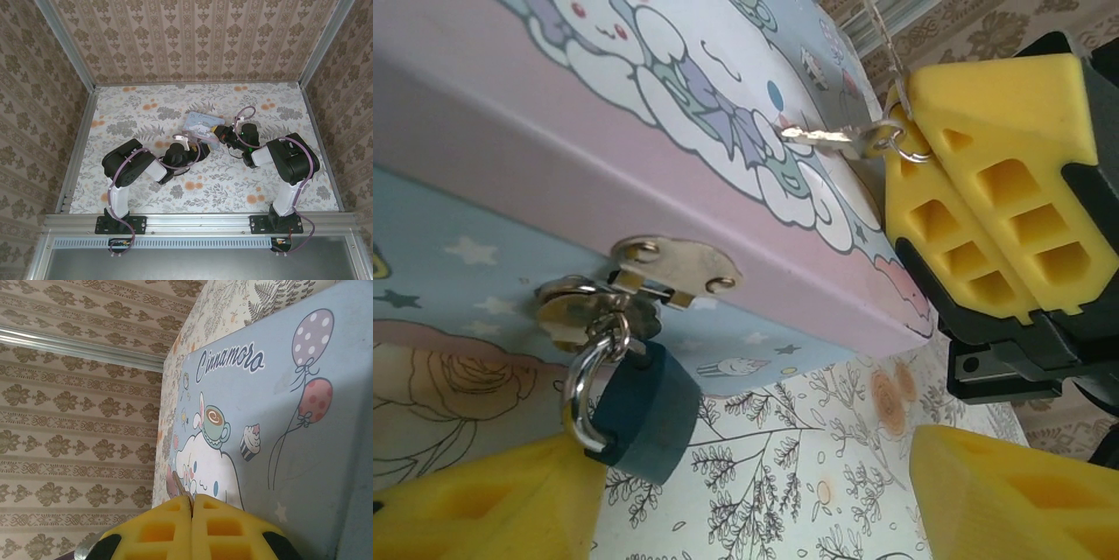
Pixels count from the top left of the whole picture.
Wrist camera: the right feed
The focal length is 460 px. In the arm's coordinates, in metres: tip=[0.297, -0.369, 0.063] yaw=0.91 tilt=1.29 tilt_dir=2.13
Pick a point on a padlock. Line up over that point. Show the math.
Padlock: pixel (643, 409)
Where the gripper would land: (623, 484)
Gap right in the image: about -0.026 m (measured parallel to the ground, though from here the point appears right of the landing spot)
Gap up in the image: about 0.001 m
Image right, in the arm's axes = (cos(yaw), sin(yaw)) = (cos(0.91), sin(0.91)) = (0.614, 0.790)
Image up, in the arm's axes = (-sin(yaw), cos(yaw)) = (-0.790, 0.614)
Move = gap right * image right + gap up * image up = -0.026 * (0.614, 0.790) + 0.001 * (-0.790, 0.614) = (-0.017, -0.020) m
Target = tip + move = (0.297, -0.369) + (-0.017, -0.020) = (0.280, -0.389) m
Distance to move = sqrt((-0.017)^2 + (-0.020)^2) = 0.026 m
Lined up before the move (within 0.02 m)? 0.026 >= 0.02, so no
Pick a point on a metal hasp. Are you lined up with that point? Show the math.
Metal hasp: pixel (671, 266)
Where the gripper would land: (623, 484)
Gap right in the image: about -0.041 m (measured parallel to the ground, though from here the point appears right of the landing spot)
Gap up in the image: about 0.011 m
Image right, in the arm's axes = (cos(yaw), sin(yaw)) = (cos(0.91), sin(0.91)) = (0.614, 0.790)
Image up, in the arm's axes = (-sin(yaw), cos(yaw)) = (-0.790, 0.614)
Move = gap right * image right + gap up * image up = -0.041 * (0.614, 0.790) + 0.011 * (-0.790, 0.614) = (-0.034, -0.026) m
Target = tip + move = (0.297, -0.369) + (-0.034, -0.026) = (0.263, -0.395) m
Distance to move = sqrt((-0.034)^2 + (-0.026)^2) = 0.043 m
Lined up (within 0.02 m)? 0.043 >= 0.02, so no
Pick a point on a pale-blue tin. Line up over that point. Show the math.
Pale-blue tin: pixel (548, 140)
Where the gripper would land: (623, 484)
Gap right in the image: about -0.066 m
Gap up in the image: about 0.007 m
Image right, in the arm's axes = (cos(yaw), sin(yaw)) = (cos(0.91), sin(0.91)) = (0.614, 0.790)
Image up, in the arm's axes = (-sin(yaw), cos(yaw)) = (-0.790, 0.614)
Move = gap right * image right + gap up * image up = -0.066 * (0.614, 0.790) + 0.007 * (-0.790, 0.614) = (-0.046, -0.048) m
Target = tip + move = (0.297, -0.369) + (-0.046, -0.048) = (0.251, -0.417) m
Distance to move = sqrt((-0.046)^2 + (-0.048)^2) = 0.066 m
Lined up before the move (within 0.02 m)? 0.066 >= 0.02, so no
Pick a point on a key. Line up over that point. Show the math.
Key: pixel (833, 138)
Where the gripper would land: (623, 484)
Gap right in the image: about -0.015 m (measured parallel to the ground, though from here the point appears right of the landing spot)
Gap up in the image: about 0.057 m
Image right, in the arm's axes = (cos(yaw), sin(yaw)) = (cos(0.91), sin(0.91)) = (0.614, 0.790)
Image up, in the arm's axes = (-sin(yaw), cos(yaw)) = (-0.790, 0.614)
Move = gap right * image right + gap up * image up = -0.015 * (0.614, 0.790) + 0.057 * (-0.790, 0.614) = (-0.054, 0.023) m
Target = tip + move = (0.297, -0.369) + (-0.054, 0.023) = (0.243, -0.346) m
Distance to move = sqrt((-0.054)^2 + 0.023^2) = 0.059 m
Lined up before the move (within 0.02 m)? 0.059 >= 0.02, so no
